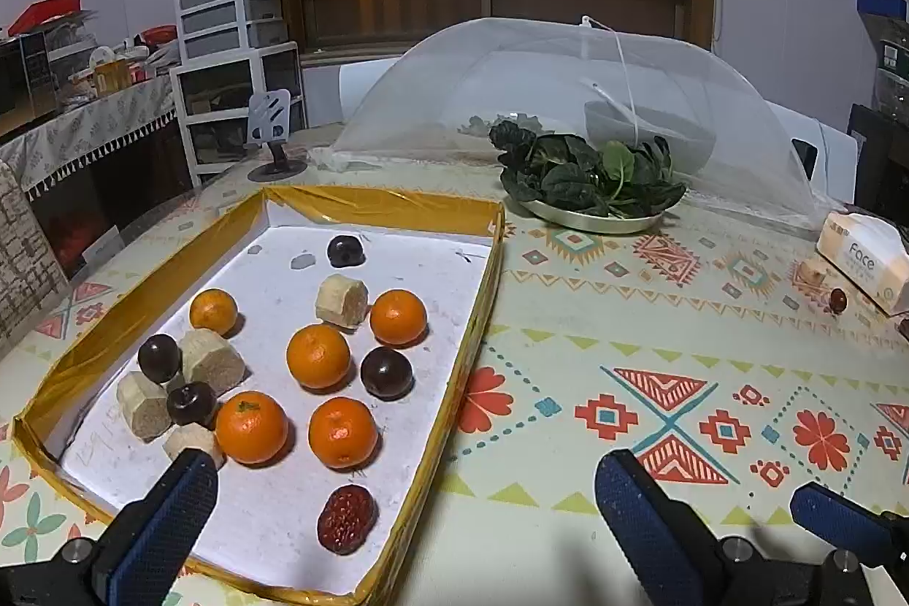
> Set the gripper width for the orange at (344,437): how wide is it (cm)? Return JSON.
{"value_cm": 3.1}
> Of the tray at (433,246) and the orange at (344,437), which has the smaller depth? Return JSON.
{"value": "orange"}
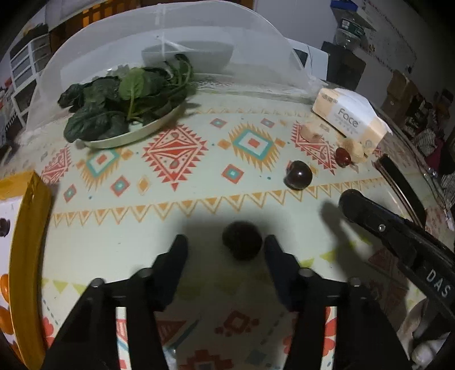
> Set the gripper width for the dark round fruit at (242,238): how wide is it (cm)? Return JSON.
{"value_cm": 2.4}
